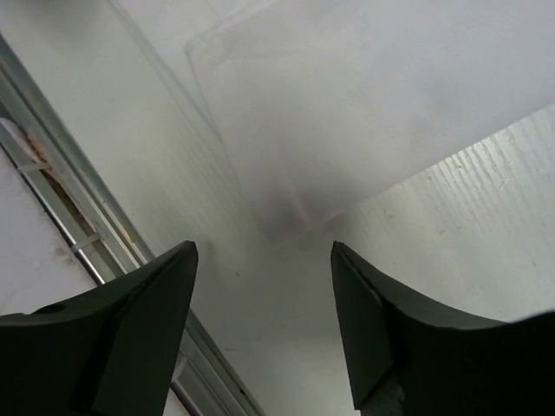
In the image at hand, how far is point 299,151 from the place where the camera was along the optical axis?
6.21 inches

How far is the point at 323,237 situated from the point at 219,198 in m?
0.06

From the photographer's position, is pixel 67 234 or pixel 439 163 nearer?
pixel 439 163

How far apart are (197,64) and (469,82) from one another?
11.9 cm

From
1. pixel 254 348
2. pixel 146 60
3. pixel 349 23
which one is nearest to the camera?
pixel 349 23

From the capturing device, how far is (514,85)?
13.4 cm

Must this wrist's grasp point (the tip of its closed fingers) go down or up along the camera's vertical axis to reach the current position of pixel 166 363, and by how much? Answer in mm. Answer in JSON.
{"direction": "down", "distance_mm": 33}

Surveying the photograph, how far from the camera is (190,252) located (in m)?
0.14

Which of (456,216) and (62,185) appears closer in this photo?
(456,216)

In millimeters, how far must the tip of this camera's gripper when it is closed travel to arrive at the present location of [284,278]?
31

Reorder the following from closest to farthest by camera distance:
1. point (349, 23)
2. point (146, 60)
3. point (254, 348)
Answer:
point (349, 23)
point (146, 60)
point (254, 348)

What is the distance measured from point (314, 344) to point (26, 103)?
0.672 ft

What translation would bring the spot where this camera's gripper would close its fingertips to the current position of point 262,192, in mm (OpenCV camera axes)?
(-1, -26, 16)

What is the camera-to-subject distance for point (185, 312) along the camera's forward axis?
0.436 feet

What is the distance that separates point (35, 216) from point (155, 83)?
4.14 inches

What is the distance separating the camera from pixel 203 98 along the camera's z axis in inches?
6.34

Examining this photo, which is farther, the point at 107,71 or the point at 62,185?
the point at 62,185

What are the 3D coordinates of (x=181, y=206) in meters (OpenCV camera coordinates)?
(-0.050, -0.003, 0.176)

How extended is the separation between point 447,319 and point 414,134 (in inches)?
3.85

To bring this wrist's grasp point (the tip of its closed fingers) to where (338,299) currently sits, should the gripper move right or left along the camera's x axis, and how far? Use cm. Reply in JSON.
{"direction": "right", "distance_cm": 3.1}

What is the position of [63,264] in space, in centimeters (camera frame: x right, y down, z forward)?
(-12.3, 3.0, 19.4)

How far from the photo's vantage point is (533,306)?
0.498ft

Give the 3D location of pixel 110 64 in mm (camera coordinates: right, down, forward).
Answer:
(-83, -74, 167)

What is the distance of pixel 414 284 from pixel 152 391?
12.0 centimetres

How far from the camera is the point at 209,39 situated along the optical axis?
6.08 inches

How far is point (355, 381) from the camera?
10.9 centimetres

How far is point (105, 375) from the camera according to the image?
7.2 centimetres
